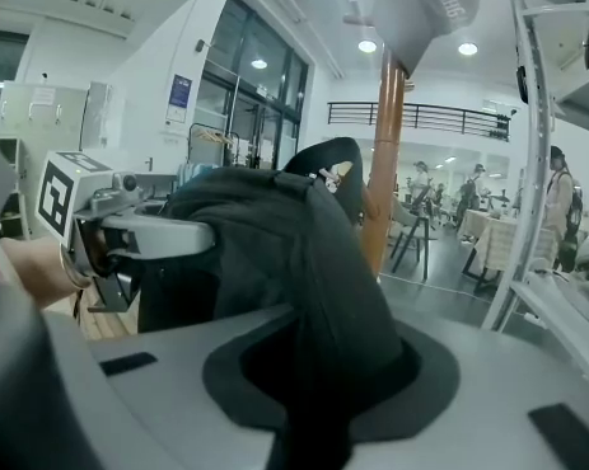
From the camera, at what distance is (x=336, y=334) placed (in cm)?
8.1

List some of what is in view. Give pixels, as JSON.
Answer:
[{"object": "grey cap", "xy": [425, 0]}]

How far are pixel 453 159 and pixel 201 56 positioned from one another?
6.030m

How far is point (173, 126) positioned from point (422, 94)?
230.79 inches

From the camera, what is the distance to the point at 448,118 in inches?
137.70

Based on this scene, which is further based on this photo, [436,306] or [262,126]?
[262,126]

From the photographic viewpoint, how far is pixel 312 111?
484.6 centimetres

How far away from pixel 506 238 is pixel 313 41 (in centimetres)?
584.7

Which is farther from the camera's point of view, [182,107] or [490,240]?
[182,107]

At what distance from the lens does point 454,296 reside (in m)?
1.340

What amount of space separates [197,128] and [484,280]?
4317mm

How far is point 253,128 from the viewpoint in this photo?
392.2cm

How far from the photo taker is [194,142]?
278.9 centimetres

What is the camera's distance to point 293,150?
526.8cm

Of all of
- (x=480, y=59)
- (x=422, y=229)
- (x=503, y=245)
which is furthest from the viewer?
(x=480, y=59)

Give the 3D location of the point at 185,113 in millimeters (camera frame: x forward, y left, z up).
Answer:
(2405, 1705, 1711)

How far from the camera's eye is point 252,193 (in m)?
0.143

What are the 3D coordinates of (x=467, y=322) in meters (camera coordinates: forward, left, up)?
(1.038, -1.233, -0.713)
